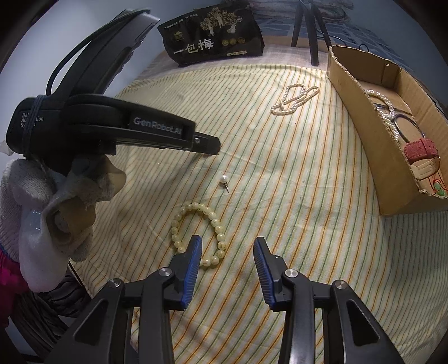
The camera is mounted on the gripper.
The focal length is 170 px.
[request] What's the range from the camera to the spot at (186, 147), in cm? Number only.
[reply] 11
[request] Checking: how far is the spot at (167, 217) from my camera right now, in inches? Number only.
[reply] 7
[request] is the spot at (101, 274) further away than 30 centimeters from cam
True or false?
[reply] false
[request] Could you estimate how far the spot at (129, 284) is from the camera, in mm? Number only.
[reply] 69
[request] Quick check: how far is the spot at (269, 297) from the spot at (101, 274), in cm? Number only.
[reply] 23
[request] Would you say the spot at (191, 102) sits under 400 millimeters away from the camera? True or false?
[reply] true
